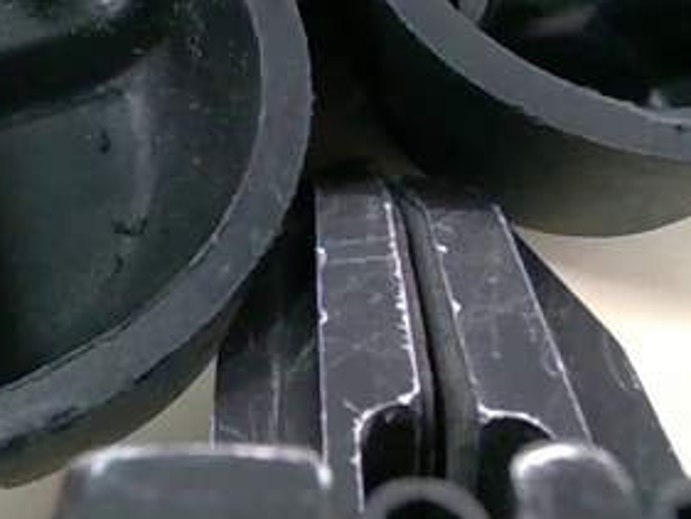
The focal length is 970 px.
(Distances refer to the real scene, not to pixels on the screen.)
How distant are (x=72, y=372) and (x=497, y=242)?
3.5cm

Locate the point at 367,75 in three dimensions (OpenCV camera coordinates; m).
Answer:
(0.002, -0.018, 0.096)

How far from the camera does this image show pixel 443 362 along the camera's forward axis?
0.07 metres

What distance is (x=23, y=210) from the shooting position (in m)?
0.10

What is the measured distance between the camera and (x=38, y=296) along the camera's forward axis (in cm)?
10.1

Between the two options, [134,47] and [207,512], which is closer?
[207,512]

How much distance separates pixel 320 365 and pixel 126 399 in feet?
0.05

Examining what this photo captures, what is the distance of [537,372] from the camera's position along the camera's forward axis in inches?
2.59

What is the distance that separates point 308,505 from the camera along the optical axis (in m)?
0.05

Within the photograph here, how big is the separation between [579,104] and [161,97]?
0.137 feet

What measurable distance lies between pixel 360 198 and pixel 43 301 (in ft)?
0.12

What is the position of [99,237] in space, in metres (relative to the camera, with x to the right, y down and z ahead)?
(-0.026, -0.002, 0.102)

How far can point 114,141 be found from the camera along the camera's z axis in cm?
10.2

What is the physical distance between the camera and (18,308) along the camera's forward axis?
100 mm

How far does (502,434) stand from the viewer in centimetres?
6.3

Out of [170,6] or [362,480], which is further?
[170,6]

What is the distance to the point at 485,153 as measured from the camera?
9.3 centimetres

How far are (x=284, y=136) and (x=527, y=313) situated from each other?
2.4 centimetres

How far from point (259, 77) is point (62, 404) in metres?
0.03

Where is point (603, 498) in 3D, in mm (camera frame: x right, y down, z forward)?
(14, 13, 53)
